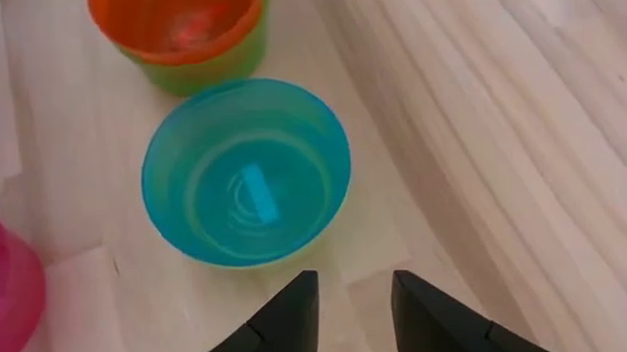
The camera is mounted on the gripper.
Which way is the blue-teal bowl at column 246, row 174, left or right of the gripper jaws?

Left.

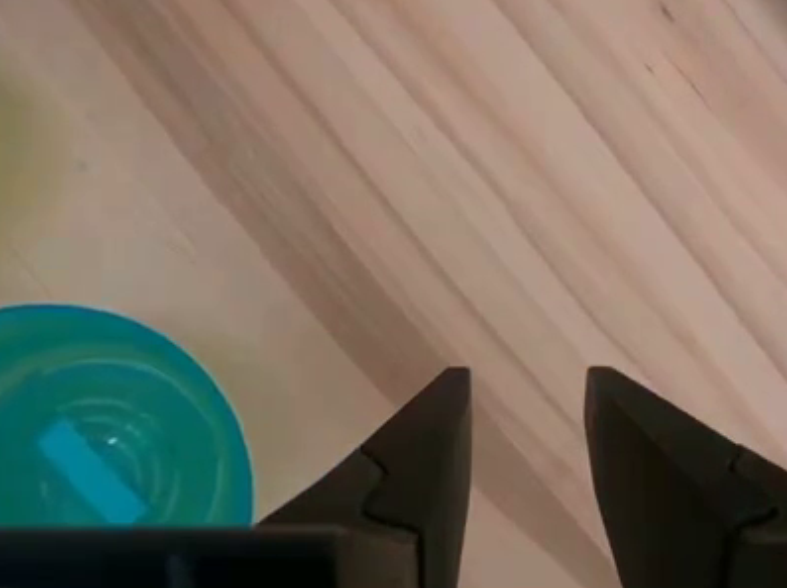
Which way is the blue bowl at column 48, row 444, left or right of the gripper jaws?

Left.

